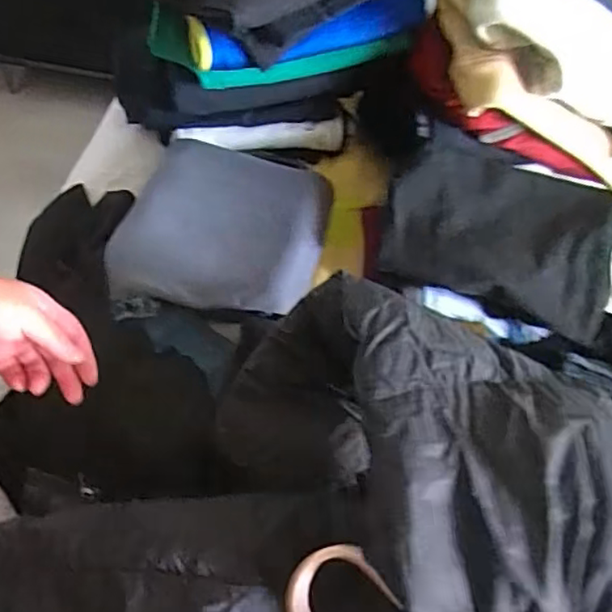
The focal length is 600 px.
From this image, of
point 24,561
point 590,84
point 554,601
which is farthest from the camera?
point 590,84

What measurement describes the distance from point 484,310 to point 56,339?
44.4 cm

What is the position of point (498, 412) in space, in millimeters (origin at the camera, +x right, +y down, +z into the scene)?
(111, 64, 393)

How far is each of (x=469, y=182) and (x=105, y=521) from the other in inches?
19.76

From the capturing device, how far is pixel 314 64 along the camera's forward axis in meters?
0.695

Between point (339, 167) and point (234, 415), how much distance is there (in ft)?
1.514

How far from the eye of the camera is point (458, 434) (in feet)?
1.222

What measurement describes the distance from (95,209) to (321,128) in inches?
12.36

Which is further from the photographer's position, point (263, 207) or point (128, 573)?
point (263, 207)

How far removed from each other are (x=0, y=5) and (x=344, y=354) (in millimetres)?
1458

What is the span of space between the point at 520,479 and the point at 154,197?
49.0 centimetres

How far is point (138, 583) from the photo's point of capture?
16.04 inches

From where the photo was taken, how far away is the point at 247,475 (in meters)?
0.482

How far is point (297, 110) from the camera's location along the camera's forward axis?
30.29 inches

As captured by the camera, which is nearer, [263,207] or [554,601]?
[554,601]

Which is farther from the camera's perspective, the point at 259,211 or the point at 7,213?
the point at 7,213

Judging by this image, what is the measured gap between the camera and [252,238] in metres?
0.666

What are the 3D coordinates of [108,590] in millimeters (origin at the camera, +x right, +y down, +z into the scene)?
(-140, 197, 408)

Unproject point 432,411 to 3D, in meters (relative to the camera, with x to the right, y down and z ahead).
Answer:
(0.069, 0.061, 0.373)

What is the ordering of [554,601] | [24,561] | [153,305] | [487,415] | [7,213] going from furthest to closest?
1. [7,213]
2. [153,305]
3. [24,561]
4. [487,415]
5. [554,601]

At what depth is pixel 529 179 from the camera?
716 mm

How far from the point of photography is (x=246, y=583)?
0.414m

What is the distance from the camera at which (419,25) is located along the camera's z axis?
0.696 metres
